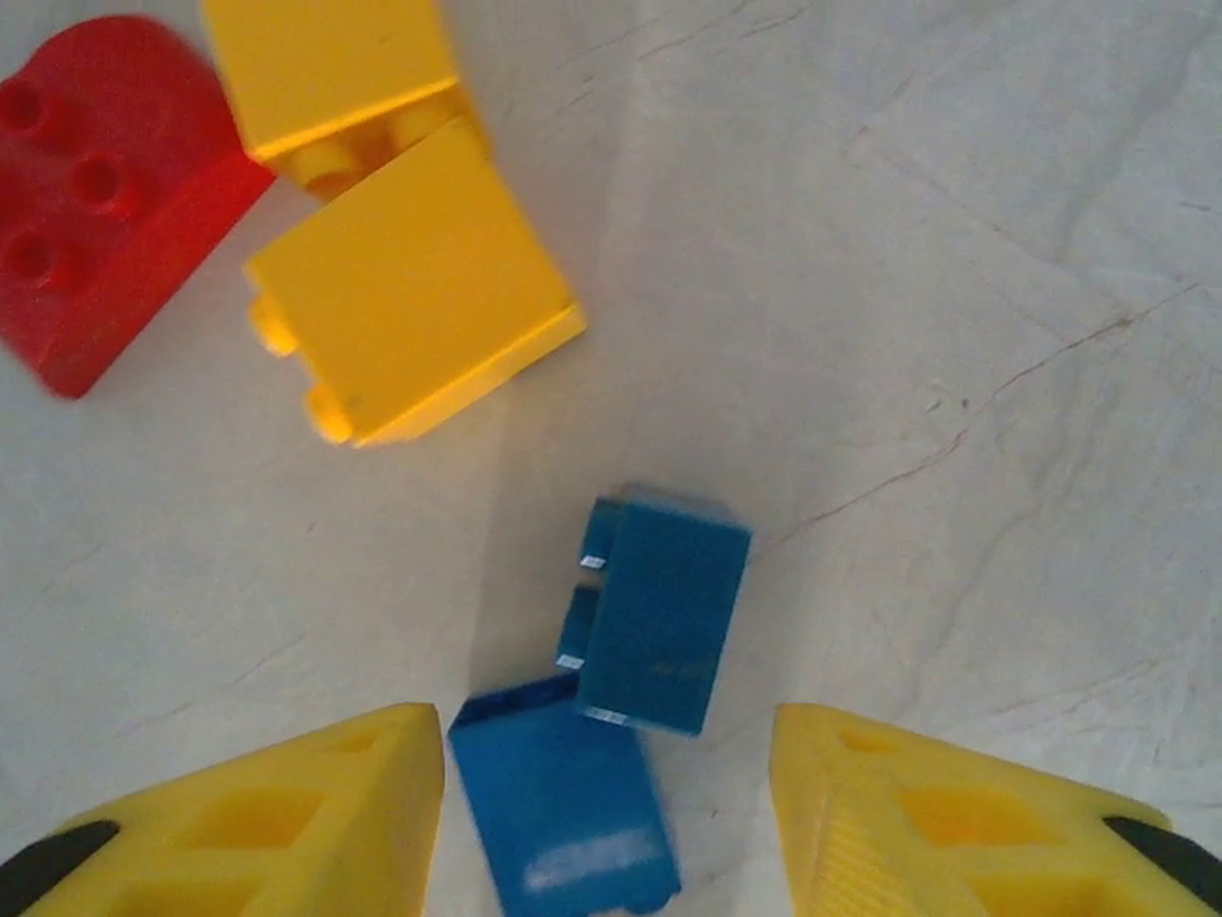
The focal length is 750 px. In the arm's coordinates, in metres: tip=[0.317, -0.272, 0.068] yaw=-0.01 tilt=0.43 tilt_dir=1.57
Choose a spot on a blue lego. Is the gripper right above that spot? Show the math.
Blue lego: pixel (558, 784)
Where the gripper would land: (606, 699)
Gap right in the image ≈ -0.008 m
Gap up in the image ≈ -0.020 m
Image right, in the arm's axes = (cos(yaw), sin(yaw)) = (cos(-0.01), sin(-0.01)) = (1.000, -0.010)
Image up, in the arm's axes = (-sin(yaw), cos(yaw)) = (0.010, 1.000)
Move = gap right · image right + gap up · image up = -0.008 · (1.000, -0.010) + (-0.020) · (0.010, 1.000) = (-0.008, -0.020) m
Goal = tip + move = (0.317, -0.272) + (-0.008, -0.020) = (0.309, -0.292) m
Length of the move = √((-0.008)² + (-0.020)²) = 0.022 m
Lined up (within 0.02 m)? 0.022 ≥ 0.02, so no
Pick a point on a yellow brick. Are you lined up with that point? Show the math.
Yellow brick: pixel (417, 291)
Where the gripper would land: (606, 699)
Gap right in the image ≈ -0.026 m
Gap up in the image ≈ 0.059 m
Image right, in the arm's axes = (cos(yaw), sin(yaw)) = (cos(-0.01), sin(-0.01)) = (1.000, -0.010)
Image up, in the arm's axes = (-sin(yaw), cos(yaw)) = (0.010, 1.000)
Move = gap right · image right + gap up · image up = -0.026 · (1.000, -0.010) + 0.059 · (0.010, 1.000) = (-0.025, 0.059) m
Goal = tip + move = (0.317, -0.272) + (-0.025, 0.059) = (0.292, -0.213) m
Length of the move = √((-0.025)² + 0.059²) = 0.064 m
Lined up (within 0.02 m)? 0.064 ≥ 0.02, so no
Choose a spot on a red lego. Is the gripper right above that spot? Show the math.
Red lego: pixel (128, 176)
Where the gripper would land: (606, 699)
Gap right in the image ≈ -0.074 m
Gap up in the image ≈ 0.080 m
Image right, in the arm's axes = (cos(yaw), sin(yaw)) = (cos(-0.01), sin(-0.01)) = (1.000, -0.010)
Image up, in the arm's axes = (-sin(yaw), cos(yaw)) = (0.010, 1.000)
Move = gap right · image right + gap up · image up = -0.074 · (1.000, -0.010) + 0.080 · (0.010, 1.000) = (-0.073, 0.081) m
Goal = tip + move = (0.317, -0.272) + (-0.073, 0.081) = (0.244, -0.191) m
Length of the move = √((-0.073)² + 0.081²) = 0.109 m
Lined up (within 0.02 m)? 0.109 ≥ 0.02, so no
